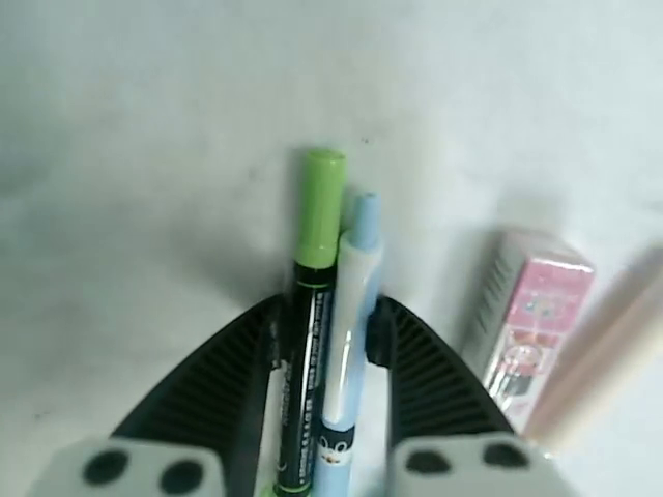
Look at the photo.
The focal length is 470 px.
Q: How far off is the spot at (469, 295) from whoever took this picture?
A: roughly 15.7 centimeters
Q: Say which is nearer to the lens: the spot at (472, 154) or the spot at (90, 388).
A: the spot at (472, 154)
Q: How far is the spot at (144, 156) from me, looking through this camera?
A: roughly 13.7 centimeters
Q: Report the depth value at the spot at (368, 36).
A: roughly 12.4 centimeters
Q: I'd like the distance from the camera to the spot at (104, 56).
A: roughly 12.5 centimeters
